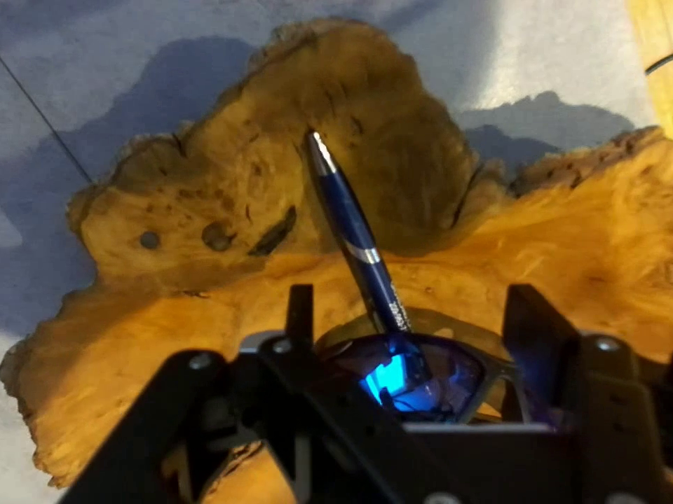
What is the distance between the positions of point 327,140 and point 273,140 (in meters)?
0.019

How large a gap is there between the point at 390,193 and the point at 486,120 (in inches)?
2.50

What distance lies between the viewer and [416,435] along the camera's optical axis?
0.090m

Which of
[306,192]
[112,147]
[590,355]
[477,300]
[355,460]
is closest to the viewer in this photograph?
[355,460]

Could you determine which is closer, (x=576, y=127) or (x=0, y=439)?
(x=576, y=127)

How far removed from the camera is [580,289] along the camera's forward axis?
229 millimetres

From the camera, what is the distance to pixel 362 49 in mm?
158

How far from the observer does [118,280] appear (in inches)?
6.84

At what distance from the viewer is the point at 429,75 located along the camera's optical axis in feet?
0.693

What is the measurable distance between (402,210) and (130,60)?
0.395ft

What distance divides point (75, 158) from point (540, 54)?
7.69 inches

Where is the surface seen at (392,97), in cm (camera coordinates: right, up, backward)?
(1.8, 5.0, -16.7)

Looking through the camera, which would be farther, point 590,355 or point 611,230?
point 611,230

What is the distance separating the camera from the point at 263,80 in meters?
0.159

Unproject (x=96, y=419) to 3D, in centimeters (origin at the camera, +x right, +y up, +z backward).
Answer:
(-9.5, -6.6, -19.9)

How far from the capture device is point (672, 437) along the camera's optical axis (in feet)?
0.388

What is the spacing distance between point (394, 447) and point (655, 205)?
165mm

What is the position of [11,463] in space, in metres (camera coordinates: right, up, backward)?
(-0.169, -0.110, -0.261)

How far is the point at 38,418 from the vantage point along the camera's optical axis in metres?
0.189

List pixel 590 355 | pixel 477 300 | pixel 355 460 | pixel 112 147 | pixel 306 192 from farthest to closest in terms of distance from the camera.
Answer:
pixel 477 300 → pixel 112 147 → pixel 306 192 → pixel 590 355 → pixel 355 460

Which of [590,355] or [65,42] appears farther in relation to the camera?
[65,42]

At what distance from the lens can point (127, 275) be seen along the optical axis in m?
0.174

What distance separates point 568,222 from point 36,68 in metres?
0.213
